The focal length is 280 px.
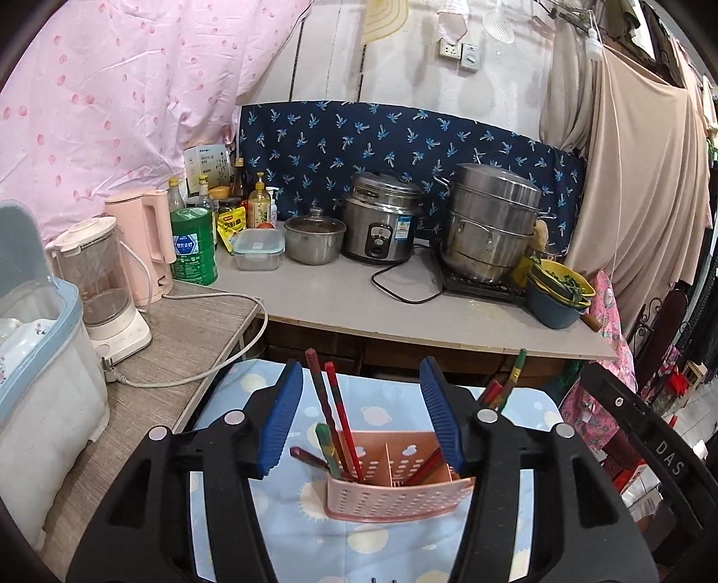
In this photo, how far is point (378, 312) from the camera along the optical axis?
2.097 feet

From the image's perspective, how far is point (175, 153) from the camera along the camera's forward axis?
26.01 inches

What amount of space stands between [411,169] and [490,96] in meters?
0.512

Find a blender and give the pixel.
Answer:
[103,292]

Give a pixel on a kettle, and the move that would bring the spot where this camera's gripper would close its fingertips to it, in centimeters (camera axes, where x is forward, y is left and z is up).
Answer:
[144, 251], offset (30.2, 43.9, 11.4)

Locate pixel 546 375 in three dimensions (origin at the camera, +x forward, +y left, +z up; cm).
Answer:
(76.6, -64.9, -29.4)

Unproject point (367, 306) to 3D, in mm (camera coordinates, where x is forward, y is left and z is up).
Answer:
(654, -19, -37)

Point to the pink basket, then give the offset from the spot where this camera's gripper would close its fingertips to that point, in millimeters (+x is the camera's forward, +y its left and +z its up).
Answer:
[397, 496], offset (79, -37, -162)

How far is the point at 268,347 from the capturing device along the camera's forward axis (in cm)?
73.2

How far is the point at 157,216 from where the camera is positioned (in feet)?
1.351

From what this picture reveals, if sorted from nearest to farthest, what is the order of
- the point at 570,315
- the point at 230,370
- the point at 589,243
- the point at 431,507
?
the point at 431,507
the point at 230,370
the point at 570,315
the point at 589,243

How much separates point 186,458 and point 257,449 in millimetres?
24

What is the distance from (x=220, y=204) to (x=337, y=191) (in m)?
0.455

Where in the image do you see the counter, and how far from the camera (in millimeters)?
[341,301], 662 millimeters

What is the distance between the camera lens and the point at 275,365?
1.646 feet

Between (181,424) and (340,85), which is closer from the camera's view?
(181,424)

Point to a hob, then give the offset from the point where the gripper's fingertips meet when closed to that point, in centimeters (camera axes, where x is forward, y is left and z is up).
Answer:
(480, 287), offset (61.2, -34.9, 4.4)

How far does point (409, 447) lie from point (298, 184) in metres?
1.035

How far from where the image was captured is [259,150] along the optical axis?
96.3 cm

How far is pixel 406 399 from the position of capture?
1.525ft

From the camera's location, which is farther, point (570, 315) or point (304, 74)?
point (304, 74)

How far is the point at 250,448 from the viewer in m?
0.068

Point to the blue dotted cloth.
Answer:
[310, 534]
